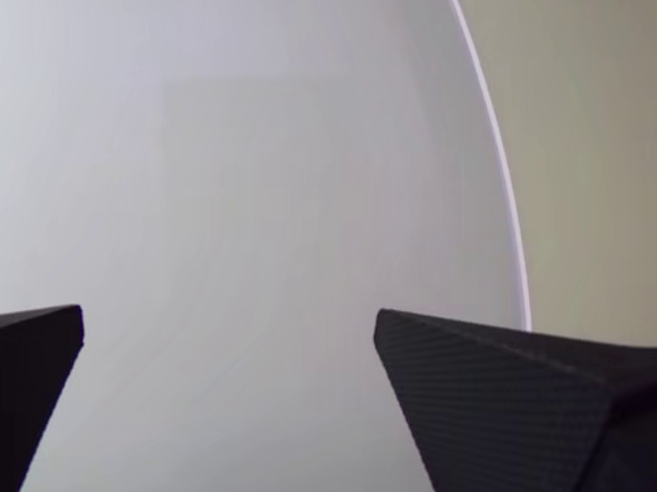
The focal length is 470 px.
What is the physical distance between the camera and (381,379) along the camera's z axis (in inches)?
25.91

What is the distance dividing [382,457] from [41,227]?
59.1 cm

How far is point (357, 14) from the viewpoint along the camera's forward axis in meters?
0.733

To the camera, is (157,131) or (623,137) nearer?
(157,131)

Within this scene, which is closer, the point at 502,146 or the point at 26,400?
the point at 26,400

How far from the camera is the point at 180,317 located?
601 millimetres

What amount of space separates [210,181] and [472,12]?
0.583 m

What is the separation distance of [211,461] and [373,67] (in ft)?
2.109

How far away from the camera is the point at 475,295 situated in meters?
0.718

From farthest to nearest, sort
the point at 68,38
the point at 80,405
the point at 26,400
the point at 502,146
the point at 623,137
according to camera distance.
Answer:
the point at 623,137 → the point at 502,146 → the point at 68,38 → the point at 80,405 → the point at 26,400

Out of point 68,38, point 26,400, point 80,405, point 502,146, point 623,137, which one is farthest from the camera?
point 623,137

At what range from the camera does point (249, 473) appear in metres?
0.584

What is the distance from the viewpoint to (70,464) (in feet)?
1.715

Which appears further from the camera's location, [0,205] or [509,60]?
[509,60]

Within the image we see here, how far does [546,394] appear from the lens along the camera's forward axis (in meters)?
0.058

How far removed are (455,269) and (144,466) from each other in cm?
53.5

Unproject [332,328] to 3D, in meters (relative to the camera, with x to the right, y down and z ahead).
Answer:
(0.008, 0.115, 0.654)

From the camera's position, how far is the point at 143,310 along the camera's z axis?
589 mm

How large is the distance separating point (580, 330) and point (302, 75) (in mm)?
660

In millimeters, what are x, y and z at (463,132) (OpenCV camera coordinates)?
(231, -183, 748)

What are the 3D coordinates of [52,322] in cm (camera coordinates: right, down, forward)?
(-5.4, 1.7, 8.1)

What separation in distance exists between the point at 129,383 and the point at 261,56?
522 mm

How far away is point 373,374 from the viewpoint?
0.657m
